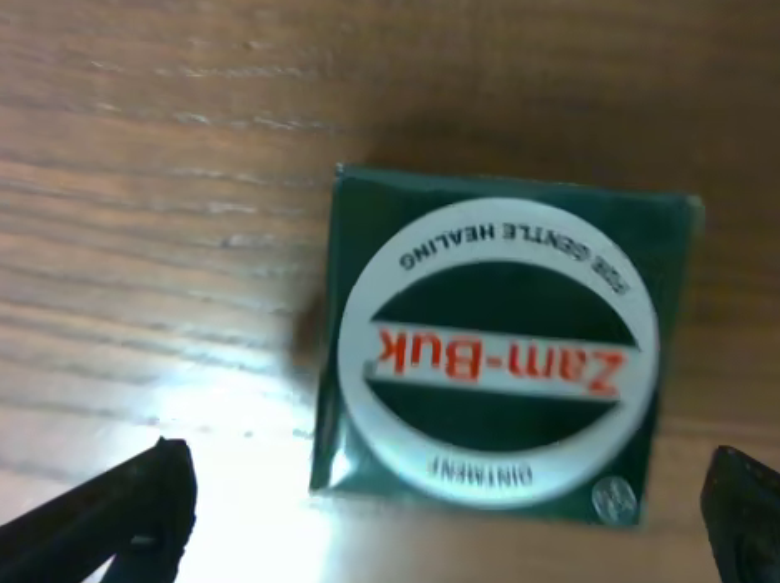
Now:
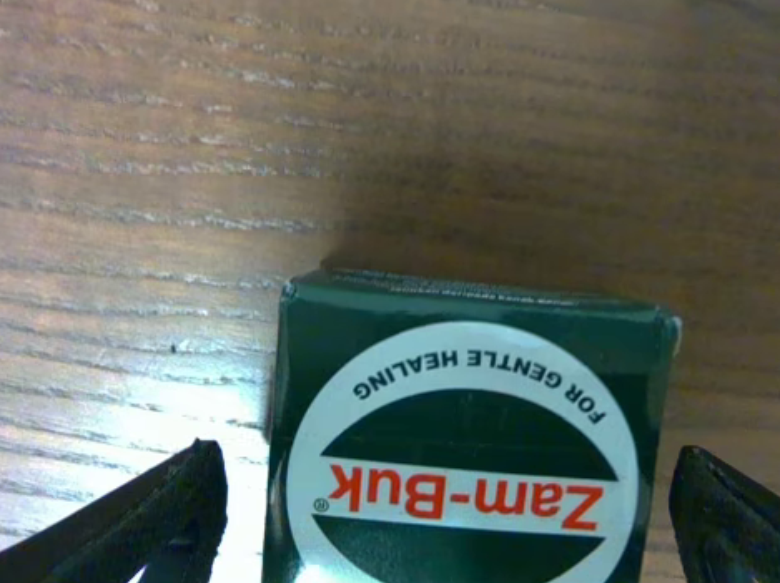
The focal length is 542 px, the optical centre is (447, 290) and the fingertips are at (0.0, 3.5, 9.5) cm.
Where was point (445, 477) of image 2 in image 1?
[481, 341]
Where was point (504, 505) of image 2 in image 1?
[534, 369]
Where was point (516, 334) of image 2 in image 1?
[547, 210]
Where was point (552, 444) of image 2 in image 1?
[580, 312]
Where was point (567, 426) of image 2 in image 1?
[595, 296]
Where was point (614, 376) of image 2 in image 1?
[638, 250]
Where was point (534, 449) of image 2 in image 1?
[563, 316]
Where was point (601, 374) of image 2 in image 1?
[625, 249]
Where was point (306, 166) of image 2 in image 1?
[348, 71]
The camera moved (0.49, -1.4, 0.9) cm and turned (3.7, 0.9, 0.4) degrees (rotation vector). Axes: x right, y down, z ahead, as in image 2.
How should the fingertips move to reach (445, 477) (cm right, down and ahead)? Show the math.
Same point in image 1: (481, 341)
Lens distortion: small
Without the rotation = (481, 341) rotated by (-3.7, -0.9, -0.4) degrees = (473, 376)
Disparity in y = 376 − 477 = -101 px
Pixels from centre = 376 − 290 = 86 px
Depth = (focal length × move down − pixels from centre × move ahead) ÷ disparity = (542 × (-1.4) − 86 × 0.9) ÷ (-101) = (-758.8 − 77.4) ÷ (-101) = -836.2 ÷ (-101) = 8.3 cm
Right of the camera = (x − centre x) × depth ÷ focal length = (445 − 447) × 8.3 ÷ 542 = 0.0 cm
Down from the camera = (y − centre y) × depth ÷ focal length = (477 − 290) × 8.3 ÷ 542 = 2.9 cm
Offset = (right, down, depth) − fingertips = (0.0, 2.9, 8.3) − (0.0, 3.5, 9.5) = (0.0, -0.6, -1.2) cm
Between the fingers? maybe
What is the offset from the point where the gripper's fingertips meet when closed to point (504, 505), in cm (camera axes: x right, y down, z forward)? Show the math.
Same point in image 1: (534, 369)
Lens distortion: small
Without the rotation = (534, 369) rotated by (-3.7, -0.9, -0.4) degrees = (527, 404)
Disparity in y = 404 − 505 = -101 px
Pixels from centre = 404 − 290 = 114 px
Depth = (focal length × move down − pixels from centre × move ahead) ÷ disparity = (542 × (-1.4) − 114 × 0.9) ÷ (-101) = (-758.8 − 102.6) ÷ (-101) = -861.4 ÷ (-101) = 8.5 cm
Right of the camera = (x − centre x) × depth ÷ focal length = (504 − 447) × 8.5 ÷ 542 = 0.9 cm
Down from the camera = (y − centre y) × depth ÷ focal length = (505 − 290) × 8.5 ÷ 542 = 3.4 cm
Offset = (right, down, depth) − fingertips = (0.9, 3.4, 8.5) − (0.0, 3.5, 9.5) = (0.9, -0.1, -1.0) cm
Between the fingers? yes
